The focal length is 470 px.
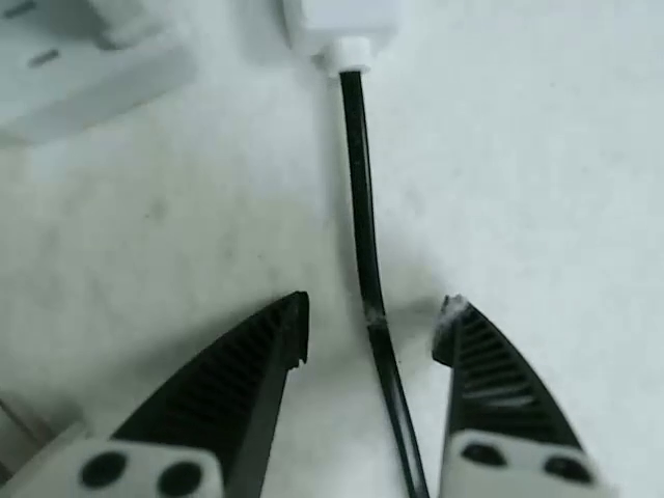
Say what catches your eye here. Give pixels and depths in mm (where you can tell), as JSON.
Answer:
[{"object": "white plug", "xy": [343, 20], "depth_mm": 112}, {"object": "black cable", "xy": [358, 208]}, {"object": "white outlet block", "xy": [83, 72], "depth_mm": 103}]

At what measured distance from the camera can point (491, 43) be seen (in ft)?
0.443

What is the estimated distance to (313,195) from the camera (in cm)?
12.7

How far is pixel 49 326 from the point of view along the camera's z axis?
117mm

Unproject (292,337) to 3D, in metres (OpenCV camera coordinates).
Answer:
(-0.012, 0.022, 0.116)

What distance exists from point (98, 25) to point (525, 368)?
118 millimetres

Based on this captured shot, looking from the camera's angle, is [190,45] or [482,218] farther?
[482,218]

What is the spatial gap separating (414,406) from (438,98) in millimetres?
86

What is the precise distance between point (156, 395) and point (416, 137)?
0.092 m

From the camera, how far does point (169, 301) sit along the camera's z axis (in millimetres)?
121

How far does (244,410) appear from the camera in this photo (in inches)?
3.54

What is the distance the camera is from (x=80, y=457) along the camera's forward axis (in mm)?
74

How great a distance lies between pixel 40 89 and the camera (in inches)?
3.98

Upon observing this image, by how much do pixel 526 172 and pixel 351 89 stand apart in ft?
0.182

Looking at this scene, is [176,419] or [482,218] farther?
[482,218]

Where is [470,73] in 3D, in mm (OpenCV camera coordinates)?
(37, -50, 134)

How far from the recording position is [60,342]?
0.117m

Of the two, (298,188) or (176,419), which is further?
(298,188)
